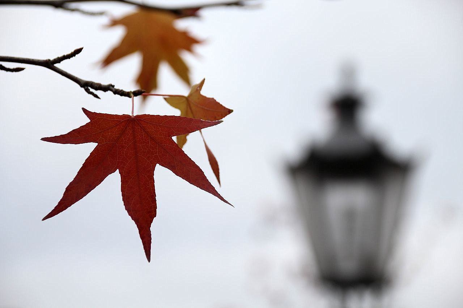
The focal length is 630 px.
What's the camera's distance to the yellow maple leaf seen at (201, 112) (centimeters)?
Close to 41.4 cm.
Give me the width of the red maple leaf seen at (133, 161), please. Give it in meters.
0.107 m, roughly.
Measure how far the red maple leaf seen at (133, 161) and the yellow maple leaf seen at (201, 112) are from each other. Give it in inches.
Close to 2.2 in.
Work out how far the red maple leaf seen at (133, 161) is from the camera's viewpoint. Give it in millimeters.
The red maple leaf seen at (133, 161) sits about 396 mm away.
